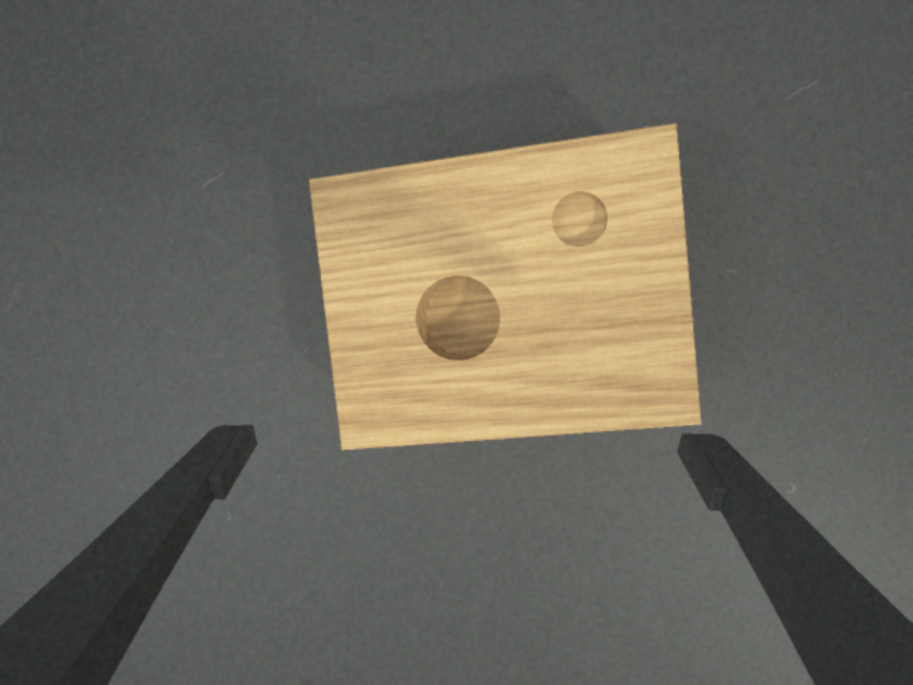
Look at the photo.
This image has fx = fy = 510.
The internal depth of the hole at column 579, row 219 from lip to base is 0.4 centimetres.
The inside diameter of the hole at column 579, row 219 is 1.6 centimetres.
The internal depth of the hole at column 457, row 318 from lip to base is 1.6 centimetres.
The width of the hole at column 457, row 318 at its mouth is 2.6 centimetres.
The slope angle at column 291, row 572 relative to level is 0°.
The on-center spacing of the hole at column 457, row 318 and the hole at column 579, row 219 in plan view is 4.6 centimetres.
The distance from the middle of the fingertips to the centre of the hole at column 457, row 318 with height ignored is 2.4 centimetres.
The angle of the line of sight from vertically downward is 9°.
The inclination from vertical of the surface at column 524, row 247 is 90°.
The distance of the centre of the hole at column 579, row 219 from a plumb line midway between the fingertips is 5.8 centimetres.
